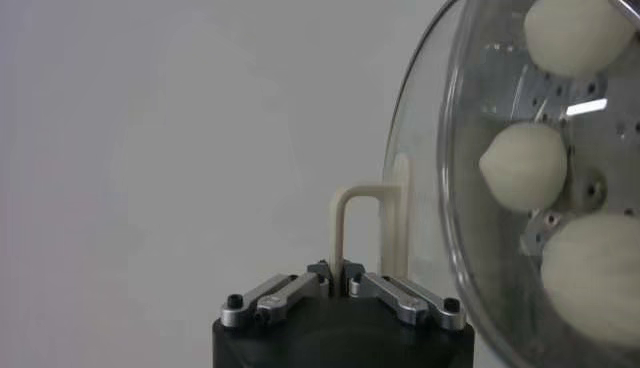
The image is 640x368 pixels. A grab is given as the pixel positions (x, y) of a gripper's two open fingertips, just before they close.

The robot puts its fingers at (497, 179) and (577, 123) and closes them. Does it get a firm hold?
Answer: Yes

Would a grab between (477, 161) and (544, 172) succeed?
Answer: No

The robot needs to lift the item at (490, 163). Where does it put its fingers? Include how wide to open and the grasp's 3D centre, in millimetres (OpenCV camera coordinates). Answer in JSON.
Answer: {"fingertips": [[507, 212], [538, 113]], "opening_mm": 88, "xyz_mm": [173, -21, 280]}

